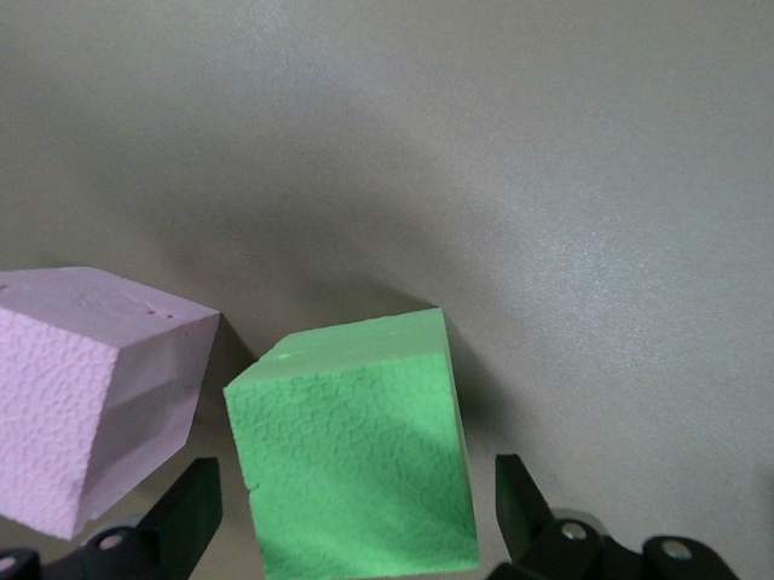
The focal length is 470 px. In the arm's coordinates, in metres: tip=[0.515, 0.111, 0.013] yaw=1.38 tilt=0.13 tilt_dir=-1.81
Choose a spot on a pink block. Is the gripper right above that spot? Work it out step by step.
Pink block: pixel (103, 351)
Spot straight below the gripper: (358, 462)
Gap right in the image ~ -0.059 m
Gap up in the image ~ 0.049 m
Image right, in the arm's axes = (cos(yaw), sin(yaw)) = (cos(1.38), sin(1.38)) = (0.190, 0.982)
Image up, in the arm's axes = (-sin(yaw), cos(yaw)) = (-0.982, 0.190)
Move = gap right * image right + gap up * image up = -0.059 * (0.190, 0.982) + 0.049 * (-0.982, 0.190) = (-0.059, -0.049) m
Goal = tip + move = (0.515, 0.111) + (-0.059, -0.049) = (0.456, 0.062) m
Distance to move = sqrt((-0.059)**2 + (-0.049)**2) = 0.077 m
Lined up (within 0.02 m)? 0.077 >= 0.02, so no
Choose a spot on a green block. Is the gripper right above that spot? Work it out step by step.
Green block: pixel (345, 416)
Spot straight below the gripper: (358, 462)
Gap right in the image ~ 0.006 m, ignoring height (the point only appears left of the landing spot because of the viewpoint)
Gap up in the image ~ 0.035 m
Image right, in the arm's axes = (cos(yaw), sin(yaw)) = (cos(1.38), sin(1.38)) = (0.190, 0.982)
Image up, in the arm's axes = (-sin(yaw), cos(yaw)) = (-0.982, 0.190)
Move = gap right * image right + gap up * image up = 0.006 * (0.190, 0.982) + 0.035 * (-0.982, 0.190) = (-0.033, 0.013) m
Goal = tip + move = (0.515, 0.111) + (-0.033, 0.013) = (0.482, 0.124) m
Distance to move = sqrt((-0.033)**2 + 0.013**2) = 0.035 m
Lined up (within 0.02 m)? 0.035 >= 0.02, so no
